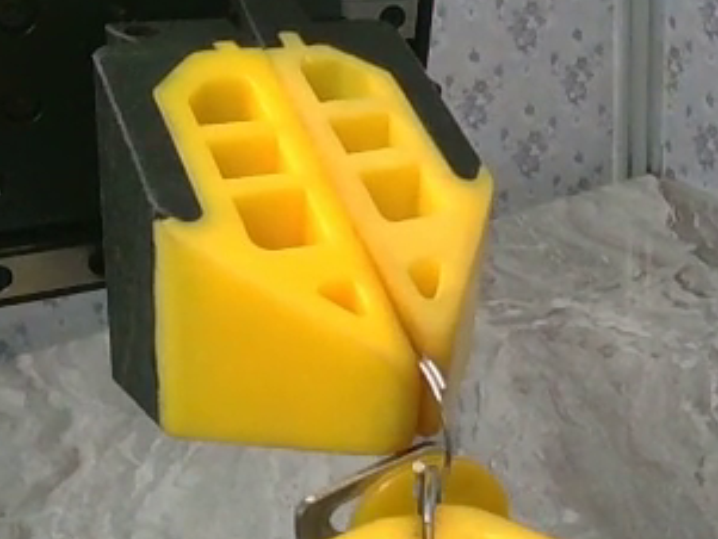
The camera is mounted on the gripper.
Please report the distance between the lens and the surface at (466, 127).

34.8 in

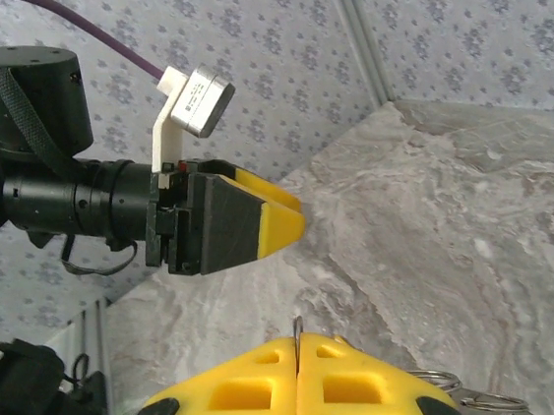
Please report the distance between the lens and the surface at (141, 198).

10.2 in

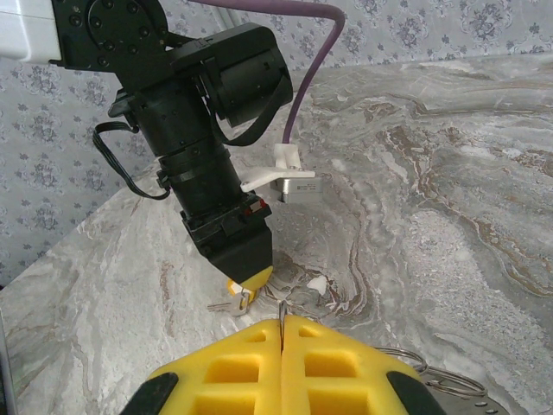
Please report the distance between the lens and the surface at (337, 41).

26.0 in

